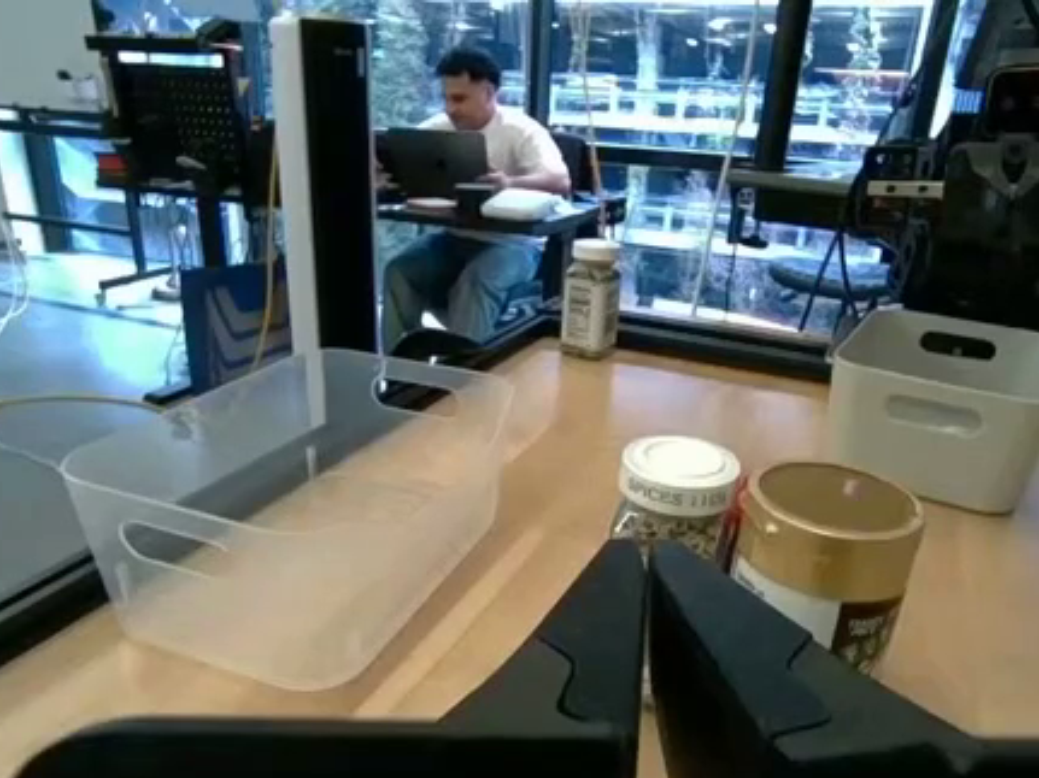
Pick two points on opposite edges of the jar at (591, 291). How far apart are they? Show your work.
Real size ≈ 10.7 cm
Opposite edges: (587, 355), (596, 239)
Size in the image = √((596 - 587)² + (355 - 239)²) = 116 px
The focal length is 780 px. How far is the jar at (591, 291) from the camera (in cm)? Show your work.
Depth = focal length · real size / size in the image = 780 · 10.7 / 116 = 71.9 cm
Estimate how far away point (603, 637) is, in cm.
7.4
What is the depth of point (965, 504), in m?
0.494
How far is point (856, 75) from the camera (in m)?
2.733
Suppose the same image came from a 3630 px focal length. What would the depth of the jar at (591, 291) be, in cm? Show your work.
Depth = focal length · real size / size in the image = 3630 · 10.7 / 116 = 334.8 cm
